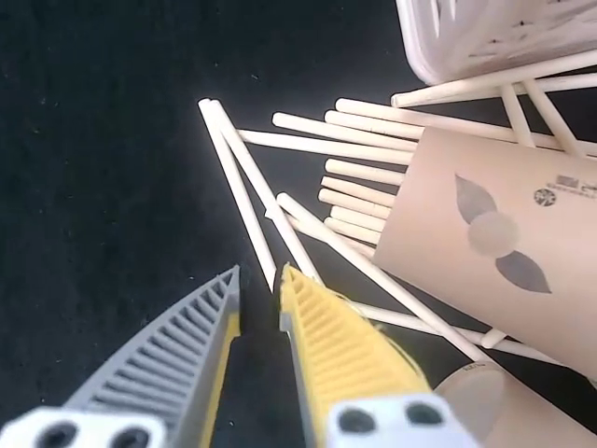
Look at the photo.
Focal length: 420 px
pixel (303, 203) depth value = 7 inches
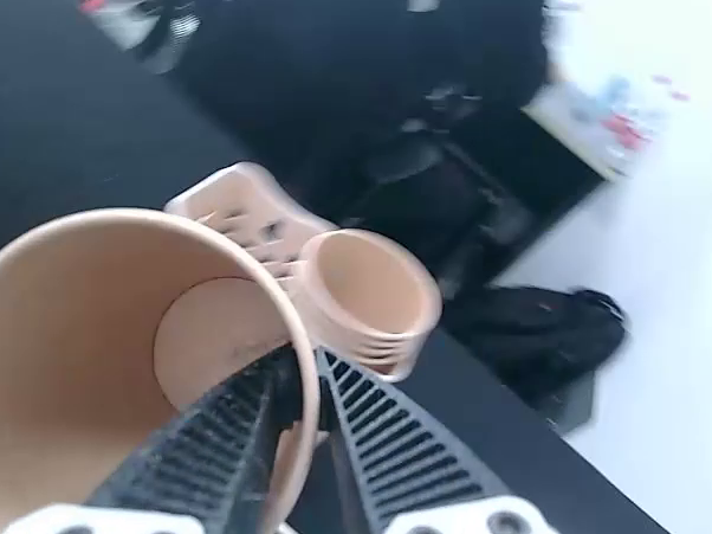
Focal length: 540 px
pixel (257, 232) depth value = 13 inches
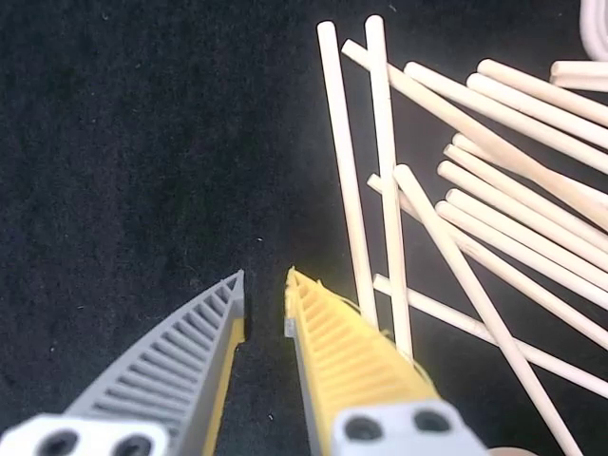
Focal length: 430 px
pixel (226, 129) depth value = 6 inches
